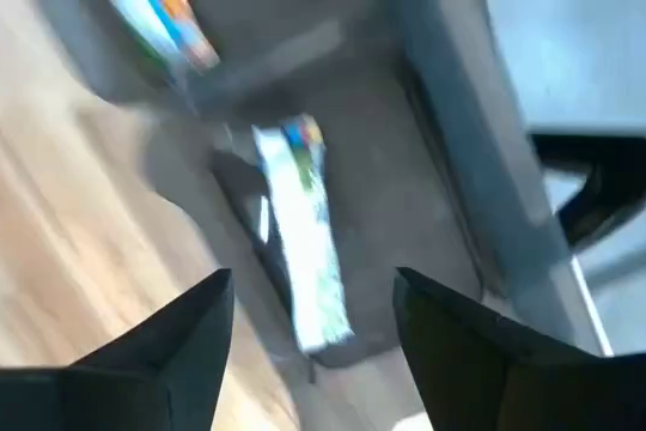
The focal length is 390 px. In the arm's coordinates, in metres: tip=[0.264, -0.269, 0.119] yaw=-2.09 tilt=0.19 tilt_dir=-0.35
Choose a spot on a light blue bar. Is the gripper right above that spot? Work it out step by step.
Light blue bar: at (299, 240)
Where the gripper would land: (301, 218)
Gap right in the image ≈ 0.000 m
Gap up in the image ≈ -0.012 m
Image right, in the arm's axes = (cos(yaw), sin(yaw)) = (cos(-2.09), sin(-2.09)) = (-0.496, -0.868)
Image up, in the arm's axes = (-sin(yaw), cos(yaw)) = (0.868, -0.496)
Move = gap right × image right + gap up × image up = 0.000 × (-0.496, -0.868) + (-0.012) × (0.868, -0.496) = (-0.010, 0.006) m
New position = tip + move = (0.264, -0.269) + (-0.010, 0.006) = (0.254, -0.263) m
Distance to move = √((-0.010)² + 0.006²) = 0.012 m
Lined up (within 0.02 m)? 0.012 < 0.02, so yes
